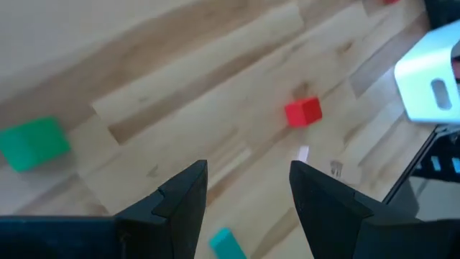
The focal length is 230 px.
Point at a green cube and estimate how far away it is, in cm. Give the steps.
Position in the image: (32, 144)
Endpoints: (24, 124), (42, 163)
Size in the image = √((42 − 24)² + (163 − 124)²) = 43 px
True size ≈ 3.1 cm
Depth = focal length × true size ÷ size in the image = 230 × 3.1 ÷ 43 = 16.6 cm
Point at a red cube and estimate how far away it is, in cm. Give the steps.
Position in the image: (303, 111)
Endpoints: (286, 115), (321, 109)
Size in the image = √((321 − 286)² + (115 − 109)²) = 36 px
True size ≈ 4.3 cm
Depth = focal length × true size ÷ size in the image = 230 × 4.3 ÷ 36 = 27.5 cm
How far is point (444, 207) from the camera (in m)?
2.156
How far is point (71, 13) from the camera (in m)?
0.194
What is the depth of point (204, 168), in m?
0.097
